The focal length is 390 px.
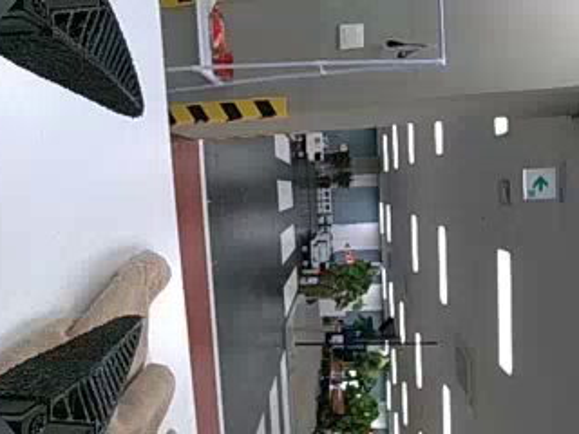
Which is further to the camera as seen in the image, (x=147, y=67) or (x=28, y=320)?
(x=147, y=67)

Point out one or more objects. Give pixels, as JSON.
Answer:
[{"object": "towel", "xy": [118, 288]}]

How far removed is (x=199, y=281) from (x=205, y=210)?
1.921 ft

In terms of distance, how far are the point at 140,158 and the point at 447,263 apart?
6276 millimetres

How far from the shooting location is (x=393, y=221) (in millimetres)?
9184

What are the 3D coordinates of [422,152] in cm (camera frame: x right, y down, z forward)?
(260.9, -126.0, 760.9)

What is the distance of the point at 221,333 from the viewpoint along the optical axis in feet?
11.66

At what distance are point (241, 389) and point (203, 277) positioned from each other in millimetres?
1569

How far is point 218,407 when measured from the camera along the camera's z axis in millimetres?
3269

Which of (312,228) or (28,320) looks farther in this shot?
(312,228)

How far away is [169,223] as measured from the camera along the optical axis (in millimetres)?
599

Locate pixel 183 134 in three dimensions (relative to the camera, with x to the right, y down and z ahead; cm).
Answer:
(-72.2, -56.4, 269.3)

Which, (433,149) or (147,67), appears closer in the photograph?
(147,67)

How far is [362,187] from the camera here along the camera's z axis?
1042.2 centimetres

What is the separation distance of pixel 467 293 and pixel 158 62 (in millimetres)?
5480

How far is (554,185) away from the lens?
9.188 feet

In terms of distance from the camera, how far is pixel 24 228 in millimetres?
343

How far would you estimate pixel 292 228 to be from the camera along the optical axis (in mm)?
8298
